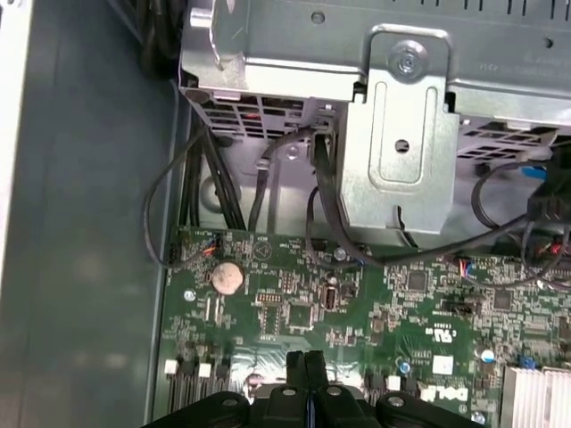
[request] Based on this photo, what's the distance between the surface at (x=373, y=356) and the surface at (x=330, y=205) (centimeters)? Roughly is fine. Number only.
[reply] 13
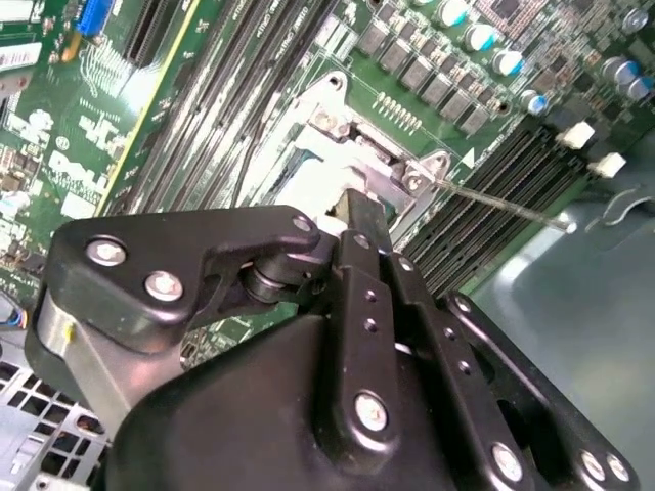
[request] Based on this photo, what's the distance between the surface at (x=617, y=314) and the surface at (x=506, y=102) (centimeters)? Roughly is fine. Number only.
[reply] 9
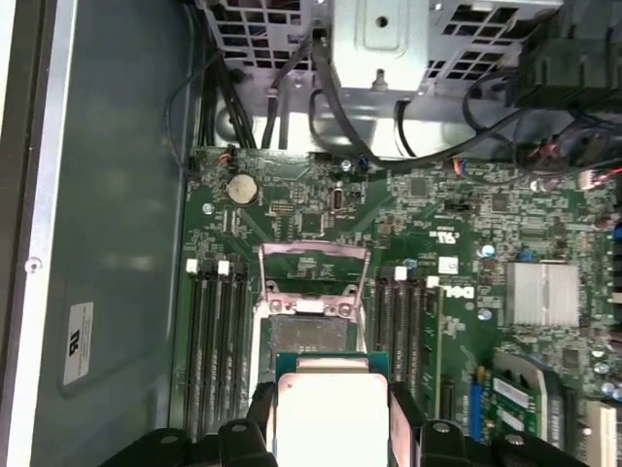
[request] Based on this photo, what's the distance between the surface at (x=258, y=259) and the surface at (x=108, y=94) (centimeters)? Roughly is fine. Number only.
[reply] 14
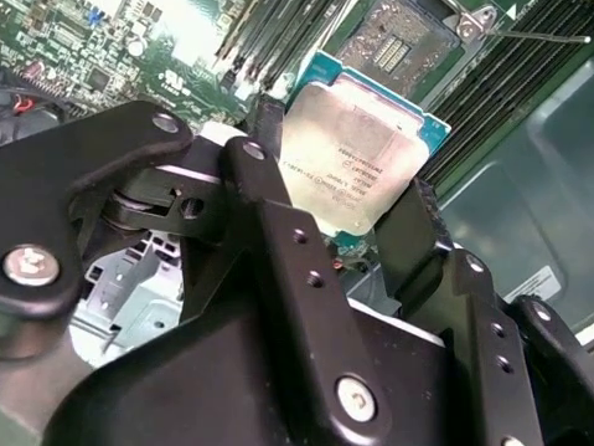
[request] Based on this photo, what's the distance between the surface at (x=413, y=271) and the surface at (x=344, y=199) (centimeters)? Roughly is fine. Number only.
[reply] 3
